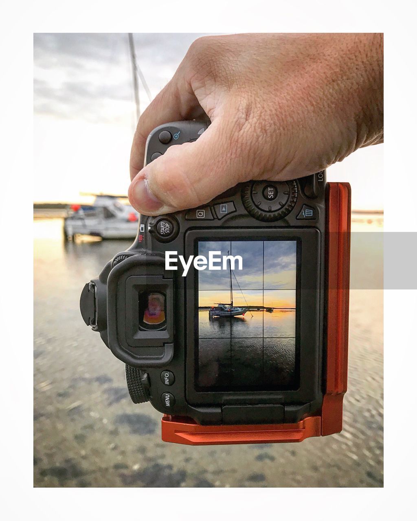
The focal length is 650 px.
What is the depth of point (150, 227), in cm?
28.1
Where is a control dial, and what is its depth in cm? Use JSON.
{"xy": [269, 199], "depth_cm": 27.9}
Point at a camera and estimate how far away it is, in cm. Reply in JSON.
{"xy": [234, 308], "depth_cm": 28.2}
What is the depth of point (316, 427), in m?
0.294
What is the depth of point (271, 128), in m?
0.274
